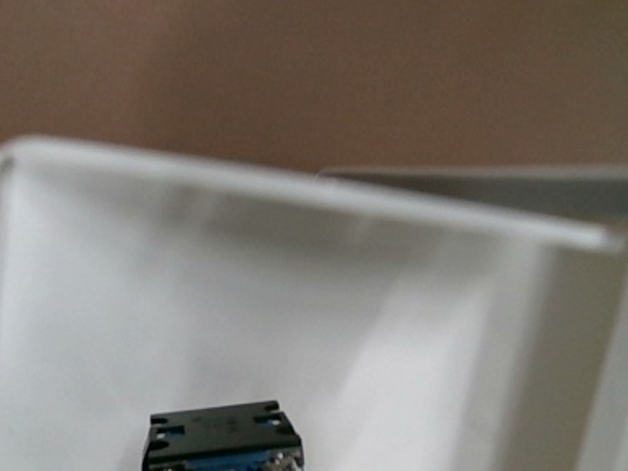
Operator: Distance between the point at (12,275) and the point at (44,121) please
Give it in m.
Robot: 0.159
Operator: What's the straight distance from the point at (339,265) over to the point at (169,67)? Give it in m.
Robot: 0.171
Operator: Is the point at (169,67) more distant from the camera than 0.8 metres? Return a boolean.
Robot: False
